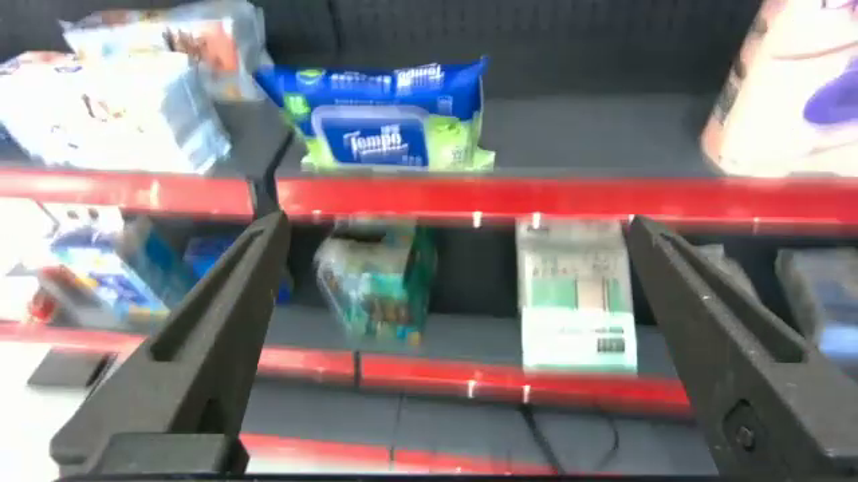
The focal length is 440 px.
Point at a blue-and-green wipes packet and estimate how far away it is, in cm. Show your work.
Location: (380, 119)
Opposite edges: (286, 122), (482, 113)
Span in the image = sqrt((482 - 286)^2 + (122 - 113)^2) = 196 px
Physical span: about 18.2 cm
Distance from the camera = focal length * physical span / span in the image = 440 * 18.2 / 196 = 40.9 cm
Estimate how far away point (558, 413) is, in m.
1.003
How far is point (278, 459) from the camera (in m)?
1.051
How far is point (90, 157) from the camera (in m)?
0.469
